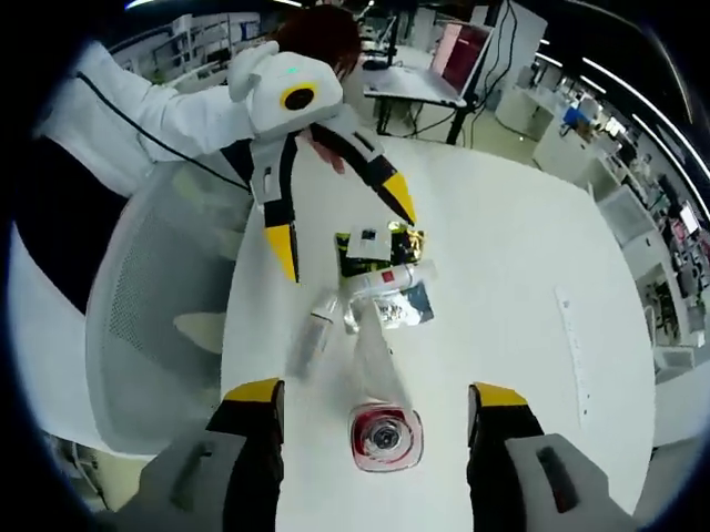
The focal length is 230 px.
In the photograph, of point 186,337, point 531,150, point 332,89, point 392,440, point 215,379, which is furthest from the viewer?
point 531,150

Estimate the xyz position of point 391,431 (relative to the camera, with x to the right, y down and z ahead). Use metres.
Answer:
(0.012, 0.084, 0.106)

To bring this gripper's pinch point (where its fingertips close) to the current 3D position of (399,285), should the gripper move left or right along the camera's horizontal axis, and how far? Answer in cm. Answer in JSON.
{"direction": "right", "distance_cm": 2.8}

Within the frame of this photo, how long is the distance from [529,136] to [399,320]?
408.8 cm

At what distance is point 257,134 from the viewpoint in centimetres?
15.3

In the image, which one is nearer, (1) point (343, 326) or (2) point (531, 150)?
(1) point (343, 326)

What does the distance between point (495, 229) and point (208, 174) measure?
539 millimetres

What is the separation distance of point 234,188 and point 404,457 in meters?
0.449

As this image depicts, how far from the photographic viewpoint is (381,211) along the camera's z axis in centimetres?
40.1

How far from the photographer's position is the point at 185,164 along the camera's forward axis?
0.817 ft

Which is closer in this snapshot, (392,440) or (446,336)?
(392,440)

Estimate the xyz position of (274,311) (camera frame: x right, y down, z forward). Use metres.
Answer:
(-0.129, 0.049, 0.297)

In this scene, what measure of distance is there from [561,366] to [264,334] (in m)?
0.492

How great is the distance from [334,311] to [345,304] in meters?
0.018

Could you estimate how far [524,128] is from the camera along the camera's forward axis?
98.60 inches

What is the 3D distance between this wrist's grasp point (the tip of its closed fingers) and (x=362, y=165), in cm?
15.9

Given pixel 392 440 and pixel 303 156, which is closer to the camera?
pixel 392 440

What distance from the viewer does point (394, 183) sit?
0.601 feet

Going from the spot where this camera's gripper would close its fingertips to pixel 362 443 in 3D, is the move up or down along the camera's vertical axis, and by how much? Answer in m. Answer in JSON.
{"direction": "down", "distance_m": 0.037}

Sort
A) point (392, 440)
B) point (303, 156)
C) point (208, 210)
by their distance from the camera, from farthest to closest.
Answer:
point (303, 156)
point (208, 210)
point (392, 440)

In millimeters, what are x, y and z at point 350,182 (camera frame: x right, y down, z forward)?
(-38, -184, 432)

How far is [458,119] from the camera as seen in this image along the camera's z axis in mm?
622

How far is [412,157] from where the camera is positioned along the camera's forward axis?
0.498 meters

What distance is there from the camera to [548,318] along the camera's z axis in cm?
33.4

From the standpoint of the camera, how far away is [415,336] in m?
0.302

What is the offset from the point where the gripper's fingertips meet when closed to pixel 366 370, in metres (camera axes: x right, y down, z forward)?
(-0.013, 0.007, 0.019)

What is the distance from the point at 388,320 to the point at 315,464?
0.702 feet
